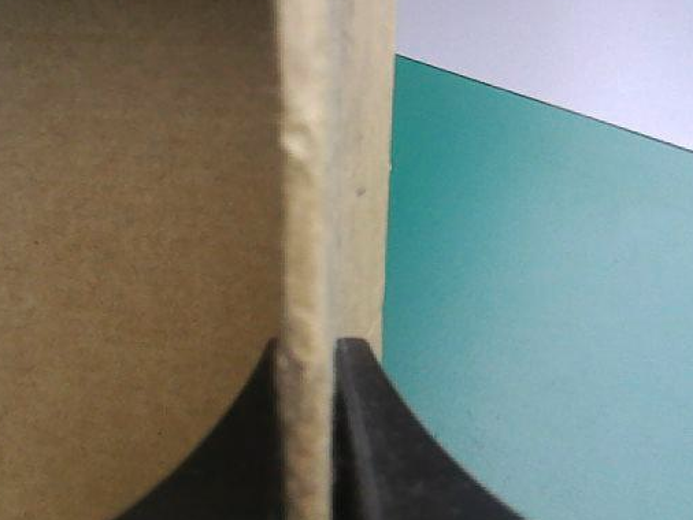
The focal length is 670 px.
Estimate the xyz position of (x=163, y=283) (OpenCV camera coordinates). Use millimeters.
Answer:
(-54, 7, 197)

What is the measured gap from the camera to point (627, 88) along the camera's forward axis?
0.544 metres

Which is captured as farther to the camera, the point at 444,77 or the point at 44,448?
the point at 444,77

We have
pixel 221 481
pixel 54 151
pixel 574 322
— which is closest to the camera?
pixel 221 481

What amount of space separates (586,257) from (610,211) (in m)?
0.042

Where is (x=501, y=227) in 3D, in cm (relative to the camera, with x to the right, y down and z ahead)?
(11.2, -2.4, 49.8)

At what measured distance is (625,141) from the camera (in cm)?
52.0

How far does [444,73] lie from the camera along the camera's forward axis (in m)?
0.575

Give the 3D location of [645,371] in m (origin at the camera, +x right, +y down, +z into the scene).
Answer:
(0.185, 0.068, 0.440)

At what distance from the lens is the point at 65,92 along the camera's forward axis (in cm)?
19.4

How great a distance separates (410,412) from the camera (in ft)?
0.311

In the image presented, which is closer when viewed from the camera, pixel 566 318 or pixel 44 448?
pixel 44 448

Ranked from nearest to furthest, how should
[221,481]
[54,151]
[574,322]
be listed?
[221,481]
[54,151]
[574,322]

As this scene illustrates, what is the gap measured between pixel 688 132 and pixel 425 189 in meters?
0.198

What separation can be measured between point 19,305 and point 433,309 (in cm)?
31.2

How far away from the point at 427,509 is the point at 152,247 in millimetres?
143

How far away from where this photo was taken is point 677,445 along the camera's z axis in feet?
1.372

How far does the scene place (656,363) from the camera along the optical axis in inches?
17.38

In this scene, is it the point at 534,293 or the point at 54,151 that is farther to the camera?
the point at 534,293

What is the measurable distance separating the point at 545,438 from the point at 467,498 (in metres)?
0.378

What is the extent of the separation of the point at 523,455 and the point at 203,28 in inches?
13.23

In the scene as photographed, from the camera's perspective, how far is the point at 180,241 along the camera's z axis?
194mm

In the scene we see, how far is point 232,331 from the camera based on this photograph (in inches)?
7.60
